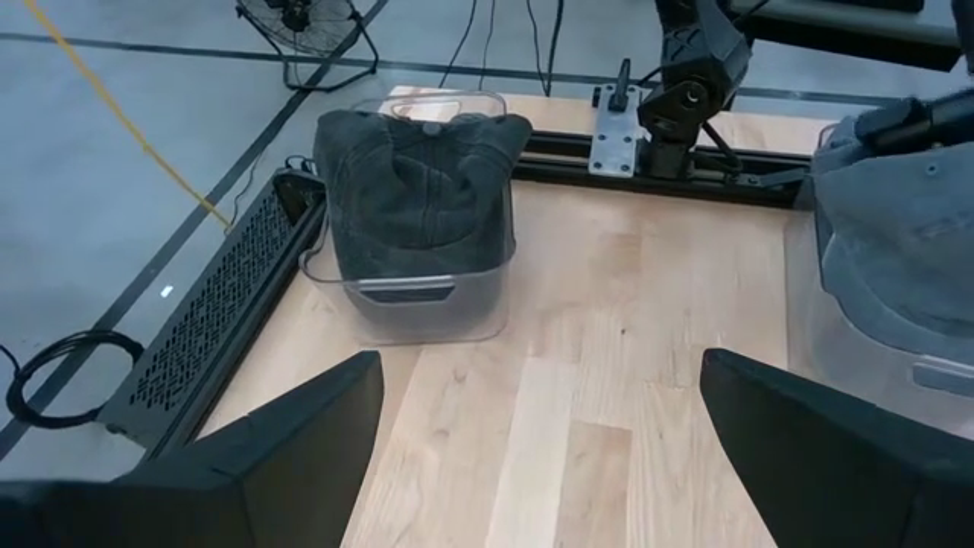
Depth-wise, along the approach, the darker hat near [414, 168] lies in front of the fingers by 333 mm.
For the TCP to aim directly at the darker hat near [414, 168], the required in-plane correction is 77 mm to the left and 0 mm up.
